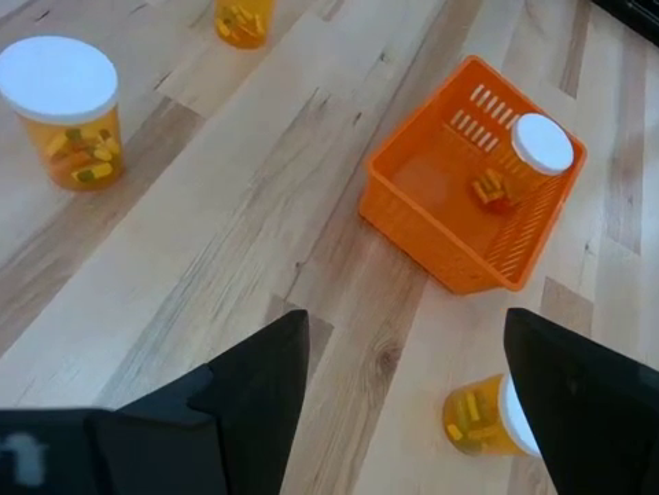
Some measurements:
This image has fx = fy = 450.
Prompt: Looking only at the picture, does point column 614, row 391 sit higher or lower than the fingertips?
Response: Lower

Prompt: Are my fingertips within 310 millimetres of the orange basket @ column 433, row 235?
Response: Yes

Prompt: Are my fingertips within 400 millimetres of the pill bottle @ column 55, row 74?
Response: Yes

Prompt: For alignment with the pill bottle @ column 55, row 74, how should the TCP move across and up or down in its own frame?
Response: 147 millimetres left, 62 millimetres up

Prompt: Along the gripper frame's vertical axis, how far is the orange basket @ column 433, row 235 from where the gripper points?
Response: 23 millimetres down

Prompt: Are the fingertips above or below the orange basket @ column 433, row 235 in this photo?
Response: Below

